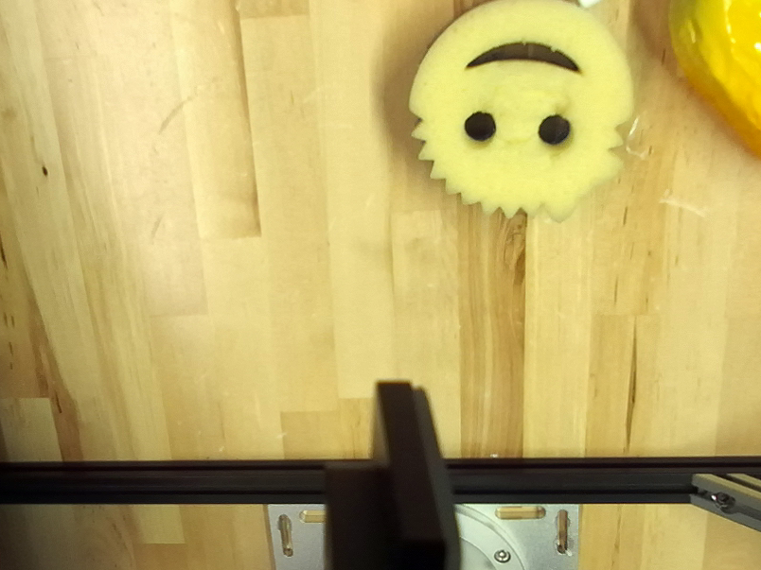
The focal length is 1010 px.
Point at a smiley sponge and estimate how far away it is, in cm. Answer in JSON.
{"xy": [522, 86], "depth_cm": 46.6}
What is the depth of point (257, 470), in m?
0.61
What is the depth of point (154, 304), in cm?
57.7
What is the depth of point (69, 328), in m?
0.59
